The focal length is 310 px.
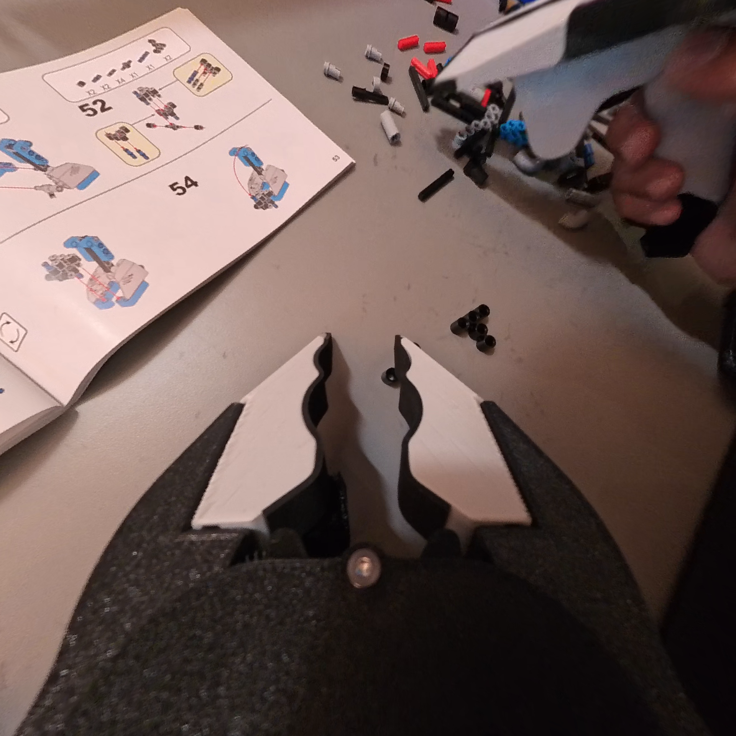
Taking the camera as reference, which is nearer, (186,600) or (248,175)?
(186,600)

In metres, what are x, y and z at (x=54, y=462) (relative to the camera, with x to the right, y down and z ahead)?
(-0.122, 0.037, 0.120)

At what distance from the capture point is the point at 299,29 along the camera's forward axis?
19.0 centimetres

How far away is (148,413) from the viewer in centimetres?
13.1

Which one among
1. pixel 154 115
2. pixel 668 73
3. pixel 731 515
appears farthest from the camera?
pixel 731 515

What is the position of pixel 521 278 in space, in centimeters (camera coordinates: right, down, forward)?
(9.6, -5.6, 19.2)

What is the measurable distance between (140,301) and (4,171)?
0.074 metres

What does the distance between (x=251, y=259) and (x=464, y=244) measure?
0.123 metres

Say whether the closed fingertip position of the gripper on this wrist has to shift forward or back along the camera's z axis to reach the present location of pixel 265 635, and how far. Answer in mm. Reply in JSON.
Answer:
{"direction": "back", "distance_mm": 109}

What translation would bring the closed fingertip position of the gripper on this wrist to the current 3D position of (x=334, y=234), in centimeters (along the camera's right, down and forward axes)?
(-1.8, -5.8, 1.5)

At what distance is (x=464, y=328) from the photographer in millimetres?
167

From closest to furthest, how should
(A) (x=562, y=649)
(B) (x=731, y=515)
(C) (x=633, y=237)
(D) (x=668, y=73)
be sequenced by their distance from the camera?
(A) (x=562, y=649) < (D) (x=668, y=73) < (B) (x=731, y=515) < (C) (x=633, y=237)

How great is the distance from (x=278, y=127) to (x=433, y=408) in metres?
0.180

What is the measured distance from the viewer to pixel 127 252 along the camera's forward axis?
13.2cm

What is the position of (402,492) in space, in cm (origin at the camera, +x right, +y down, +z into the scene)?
(0.9, 3.2, 7.9)

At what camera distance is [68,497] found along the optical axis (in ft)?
0.390

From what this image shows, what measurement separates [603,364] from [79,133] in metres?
0.302

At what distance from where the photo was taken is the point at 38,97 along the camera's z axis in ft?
0.456

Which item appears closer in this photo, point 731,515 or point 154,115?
point 154,115

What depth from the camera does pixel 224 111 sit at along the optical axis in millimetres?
165

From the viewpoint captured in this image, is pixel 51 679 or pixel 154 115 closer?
pixel 51 679

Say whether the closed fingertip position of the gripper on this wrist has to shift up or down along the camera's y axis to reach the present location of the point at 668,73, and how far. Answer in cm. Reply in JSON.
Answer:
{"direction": "up", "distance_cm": 11.0}

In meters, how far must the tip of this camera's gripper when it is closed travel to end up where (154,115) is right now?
0.154

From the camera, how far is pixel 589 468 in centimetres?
17.5

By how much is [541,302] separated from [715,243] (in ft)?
0.308

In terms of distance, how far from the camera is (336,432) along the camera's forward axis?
5.81 inches

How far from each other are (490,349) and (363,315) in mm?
76
